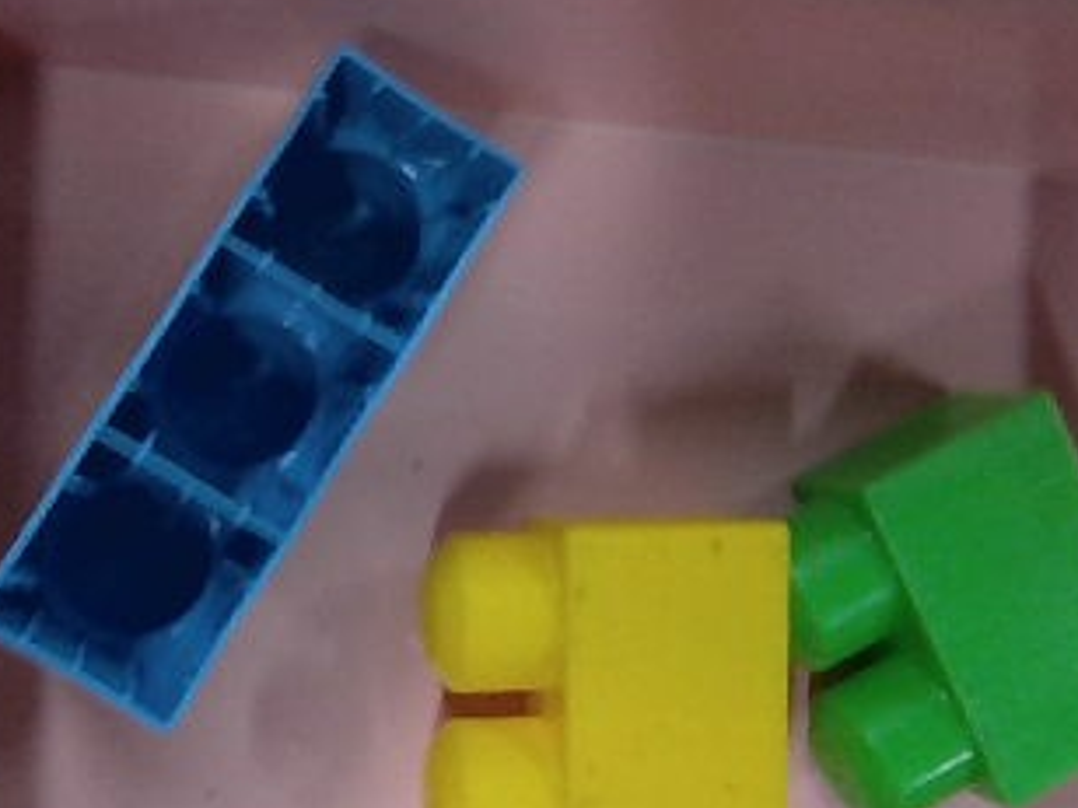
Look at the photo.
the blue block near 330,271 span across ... 0.036 metres
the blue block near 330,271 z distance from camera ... 0.266 metres
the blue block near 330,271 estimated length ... 0.109 metres
